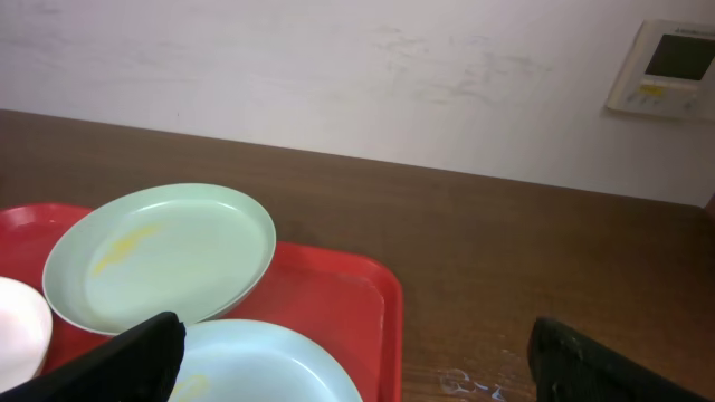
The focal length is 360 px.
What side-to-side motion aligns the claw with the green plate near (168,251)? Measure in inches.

7.1 in to the left

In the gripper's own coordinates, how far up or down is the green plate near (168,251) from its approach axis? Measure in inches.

4.6 in down

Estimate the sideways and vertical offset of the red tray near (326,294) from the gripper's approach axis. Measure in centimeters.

2.7 cm to the left / 14.8 cm down

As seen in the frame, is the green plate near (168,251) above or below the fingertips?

above

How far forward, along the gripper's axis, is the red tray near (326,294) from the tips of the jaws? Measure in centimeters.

~19.7 cm

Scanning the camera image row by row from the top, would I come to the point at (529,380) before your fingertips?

no

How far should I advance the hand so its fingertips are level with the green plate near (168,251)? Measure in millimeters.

~220 mm

